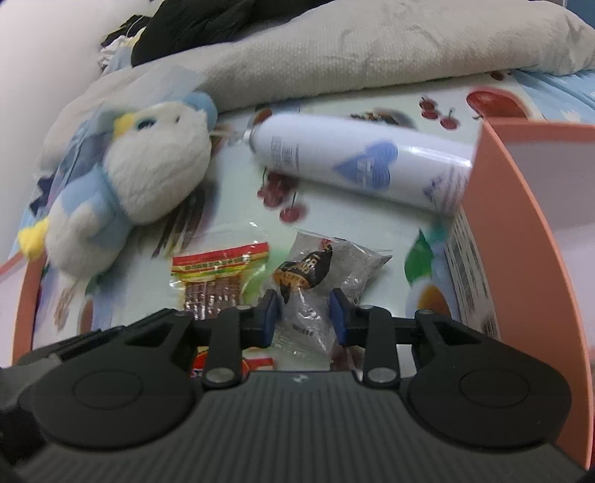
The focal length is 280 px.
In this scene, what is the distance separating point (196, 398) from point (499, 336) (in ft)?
0.41

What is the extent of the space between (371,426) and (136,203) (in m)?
0.24

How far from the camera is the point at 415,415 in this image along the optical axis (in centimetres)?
4.3

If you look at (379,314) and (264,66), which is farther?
(264,66)

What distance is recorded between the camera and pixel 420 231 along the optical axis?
0.20m

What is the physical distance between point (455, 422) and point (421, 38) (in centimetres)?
36.9

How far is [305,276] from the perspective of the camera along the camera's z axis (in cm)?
13.4

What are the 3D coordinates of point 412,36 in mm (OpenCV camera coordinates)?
(136, -240, 261)

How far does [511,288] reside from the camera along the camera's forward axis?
8.8 centimetres

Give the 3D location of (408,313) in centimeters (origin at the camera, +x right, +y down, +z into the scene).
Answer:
(7.1, 5.6, 17.0)

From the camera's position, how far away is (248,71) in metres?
0.29

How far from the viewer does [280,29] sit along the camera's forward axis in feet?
1.03

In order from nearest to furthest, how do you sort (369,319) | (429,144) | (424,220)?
(369,319) → (429,144) → (424,220)

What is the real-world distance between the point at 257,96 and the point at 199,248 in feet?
0.68

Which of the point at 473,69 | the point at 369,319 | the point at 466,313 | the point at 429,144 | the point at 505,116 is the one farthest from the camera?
the point at 473,69

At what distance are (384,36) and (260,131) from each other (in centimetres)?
21.0

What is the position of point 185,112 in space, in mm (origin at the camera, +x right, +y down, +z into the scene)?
(-117, -116, 240)

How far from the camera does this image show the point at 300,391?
0.05 meters

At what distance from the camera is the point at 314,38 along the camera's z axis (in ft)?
0.93

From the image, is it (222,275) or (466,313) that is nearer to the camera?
(466,313)

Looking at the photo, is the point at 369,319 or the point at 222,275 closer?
the point at 369,319

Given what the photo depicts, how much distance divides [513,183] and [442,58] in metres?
0.27

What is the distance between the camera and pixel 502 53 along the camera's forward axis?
0.24 m
